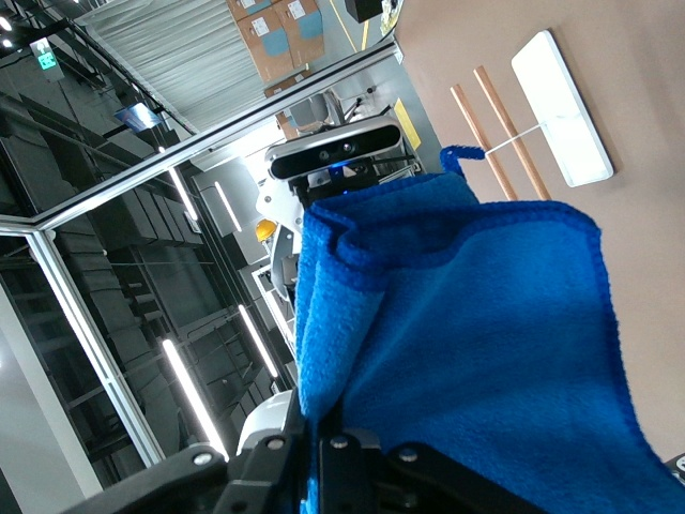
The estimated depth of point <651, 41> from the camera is 0.47 meters.
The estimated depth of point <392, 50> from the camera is 1.13 meters.
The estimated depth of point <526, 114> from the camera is 0.74 meters.
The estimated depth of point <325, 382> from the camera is 0.13 meters.
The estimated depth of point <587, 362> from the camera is 0.15 meters.
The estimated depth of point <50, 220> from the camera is 1.16 meters.
